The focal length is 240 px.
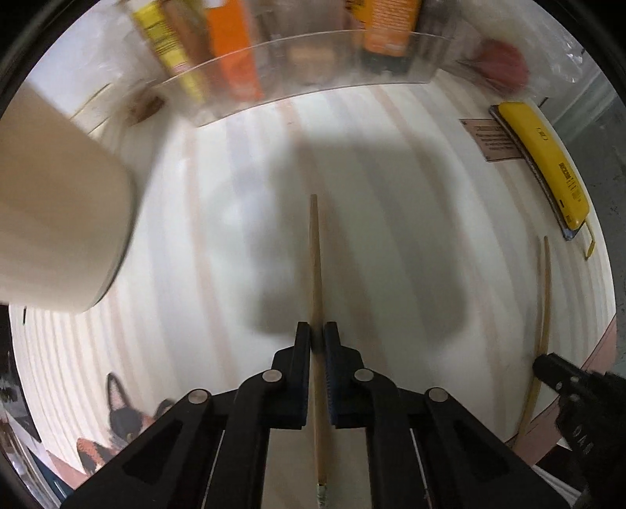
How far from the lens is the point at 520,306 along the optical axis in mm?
128

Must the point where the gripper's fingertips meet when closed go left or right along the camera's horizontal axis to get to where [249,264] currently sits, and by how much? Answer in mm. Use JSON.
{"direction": "left", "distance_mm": 39}

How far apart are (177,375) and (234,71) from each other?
221mm

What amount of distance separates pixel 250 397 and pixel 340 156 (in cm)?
14.6

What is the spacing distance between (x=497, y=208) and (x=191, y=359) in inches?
9.40

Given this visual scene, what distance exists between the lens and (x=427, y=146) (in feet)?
0.490

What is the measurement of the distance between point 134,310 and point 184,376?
2.39 inches

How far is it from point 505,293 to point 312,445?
0.164 meters

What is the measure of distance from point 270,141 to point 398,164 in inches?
3.59

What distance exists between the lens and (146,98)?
17.1 centimetres

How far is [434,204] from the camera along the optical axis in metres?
0.141

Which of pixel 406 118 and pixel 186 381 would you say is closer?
pixel 186 381

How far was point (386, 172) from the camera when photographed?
14.6 cm

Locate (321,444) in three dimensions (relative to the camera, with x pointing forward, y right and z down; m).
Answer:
(0.113, 0.003, 0.105)

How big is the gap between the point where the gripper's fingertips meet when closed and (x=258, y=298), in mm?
36

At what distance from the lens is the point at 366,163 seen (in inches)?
5.79

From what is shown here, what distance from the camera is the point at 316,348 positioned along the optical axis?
0.381 ft

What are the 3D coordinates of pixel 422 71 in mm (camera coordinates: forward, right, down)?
(163, 106, -193)

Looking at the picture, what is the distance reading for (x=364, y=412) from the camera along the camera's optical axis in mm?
63

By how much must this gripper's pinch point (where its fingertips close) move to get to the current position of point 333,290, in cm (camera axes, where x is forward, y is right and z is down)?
(0.3, 1.0, -2.1)

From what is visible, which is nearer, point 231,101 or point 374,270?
point 374,270

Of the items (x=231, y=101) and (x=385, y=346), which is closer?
(x=385, y=346)

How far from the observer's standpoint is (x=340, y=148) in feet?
0.490

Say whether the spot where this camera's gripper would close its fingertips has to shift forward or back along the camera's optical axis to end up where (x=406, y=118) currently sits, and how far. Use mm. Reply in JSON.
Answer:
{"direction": "forward", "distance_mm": 24}

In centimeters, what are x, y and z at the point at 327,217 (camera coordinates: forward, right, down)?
(14.1, 0.7, -2.9)
